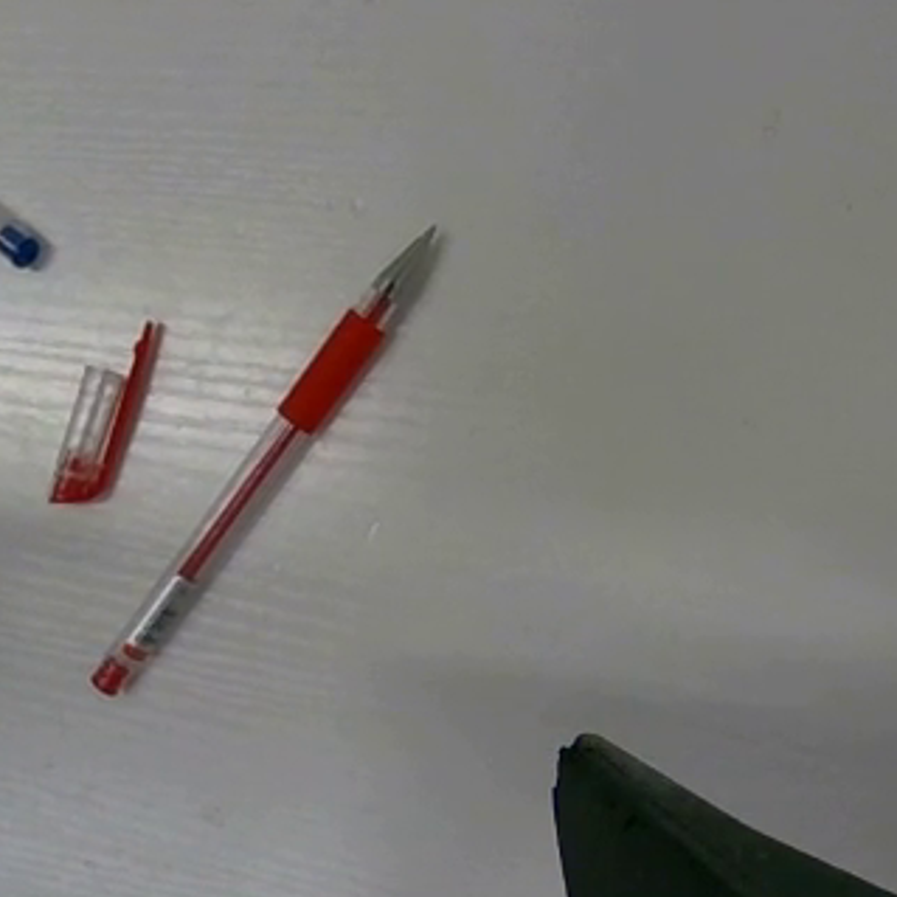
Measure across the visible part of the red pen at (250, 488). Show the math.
Actual size ≈ 13.7 cm
Edges: (102, 692), (437, 231)
Apparent size = √((437 - 102)² + (692 - 231)²) = 570 px
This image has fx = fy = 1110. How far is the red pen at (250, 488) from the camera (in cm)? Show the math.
Depth = focal length × actual size / apparent size = 1110 × 13.7 / 570 = 26.7 cm
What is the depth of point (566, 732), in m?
0.26
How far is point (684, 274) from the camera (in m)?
0.24
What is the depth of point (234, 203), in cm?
26.1
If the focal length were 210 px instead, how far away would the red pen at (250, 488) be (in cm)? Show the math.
Depth = focal length × actual size / apparent size = 210 × 13.7 / 570 = 5.0 cm
